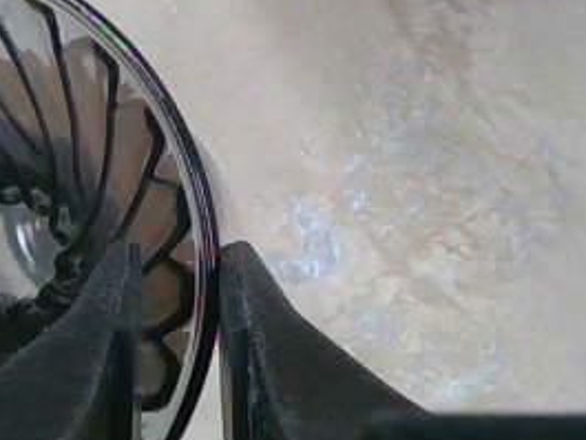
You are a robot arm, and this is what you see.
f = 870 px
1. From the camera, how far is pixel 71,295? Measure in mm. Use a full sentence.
As far as I can tell, pixel 71,295 is 209 mm from the camera.
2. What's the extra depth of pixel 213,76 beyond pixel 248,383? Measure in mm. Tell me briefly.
The extra depth of pixel 213,76 over pixel 248,383 is 244 mm.
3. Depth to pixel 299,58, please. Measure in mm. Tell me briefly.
In camera coordinates, pixel 299,58 has a depth of 335 mm.
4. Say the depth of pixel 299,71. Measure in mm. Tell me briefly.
Pixel 299,71 is at a depth of 336 mm.
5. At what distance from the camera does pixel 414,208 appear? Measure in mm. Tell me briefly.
The range from the camera to pixel 414,208 is 343 mm.
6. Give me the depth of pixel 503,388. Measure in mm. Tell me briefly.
The camera is separated from pixel 503,388 by 351 mm.
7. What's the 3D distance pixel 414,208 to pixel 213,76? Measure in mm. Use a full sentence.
A string stretched from pixel 414,208 to pixel 213,76 would measure 93 mm.
